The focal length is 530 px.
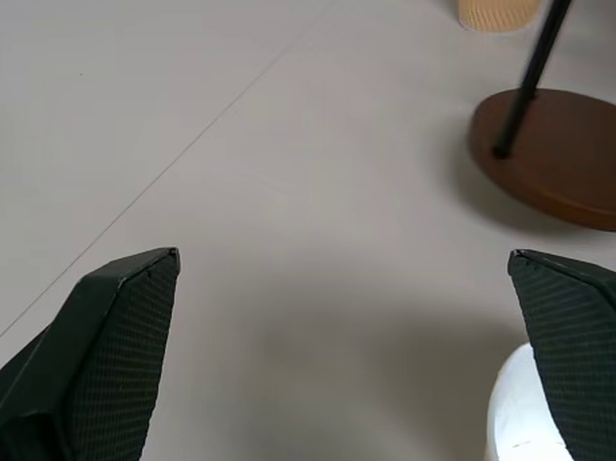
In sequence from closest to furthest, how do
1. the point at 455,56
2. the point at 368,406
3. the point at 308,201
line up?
the point at 368,406, the point at 308,201, the point at 455,56

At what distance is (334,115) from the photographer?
35.4cm

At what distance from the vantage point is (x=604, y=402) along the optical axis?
0.07 metres

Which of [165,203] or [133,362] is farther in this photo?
[165,203]

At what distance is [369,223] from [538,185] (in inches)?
3.57

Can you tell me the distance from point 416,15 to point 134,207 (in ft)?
0.86

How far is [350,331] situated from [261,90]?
0.20 m

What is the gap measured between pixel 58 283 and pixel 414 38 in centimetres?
30.1

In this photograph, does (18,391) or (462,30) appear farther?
(462,30)

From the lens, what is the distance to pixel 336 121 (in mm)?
351

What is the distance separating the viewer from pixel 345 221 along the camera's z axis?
0.30m

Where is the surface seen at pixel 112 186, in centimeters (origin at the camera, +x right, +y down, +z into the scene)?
(-12.8, -2.9, 34.1)

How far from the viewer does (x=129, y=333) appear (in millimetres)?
75

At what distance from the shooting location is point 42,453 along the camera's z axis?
0.06m

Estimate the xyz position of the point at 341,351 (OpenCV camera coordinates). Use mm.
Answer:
(16, 58, 253)

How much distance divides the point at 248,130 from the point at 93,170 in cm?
10.9

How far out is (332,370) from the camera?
24.7 cm

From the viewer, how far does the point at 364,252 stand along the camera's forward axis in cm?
28.5

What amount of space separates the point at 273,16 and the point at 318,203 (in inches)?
8.11

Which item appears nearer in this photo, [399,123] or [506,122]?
[506,122]

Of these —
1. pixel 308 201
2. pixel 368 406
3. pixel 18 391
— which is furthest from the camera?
pixel 308 201

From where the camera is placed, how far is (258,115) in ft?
1.19

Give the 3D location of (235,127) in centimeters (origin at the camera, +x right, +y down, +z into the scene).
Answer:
(-5.0, -7.0, 35.9)
